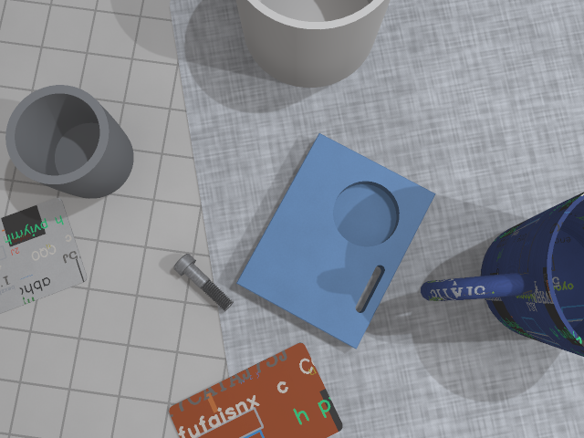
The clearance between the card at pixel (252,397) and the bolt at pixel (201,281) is 0.04 meters.
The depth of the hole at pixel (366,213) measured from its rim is 0.01 meters.
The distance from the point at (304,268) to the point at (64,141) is 0.16 meters.
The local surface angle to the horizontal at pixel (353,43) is 89°.
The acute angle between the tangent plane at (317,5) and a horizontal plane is 0°.
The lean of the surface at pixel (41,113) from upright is 1°.
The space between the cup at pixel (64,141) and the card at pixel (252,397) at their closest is 0.13 meters.
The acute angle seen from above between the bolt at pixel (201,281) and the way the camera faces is 49°.
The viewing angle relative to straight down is 8°.
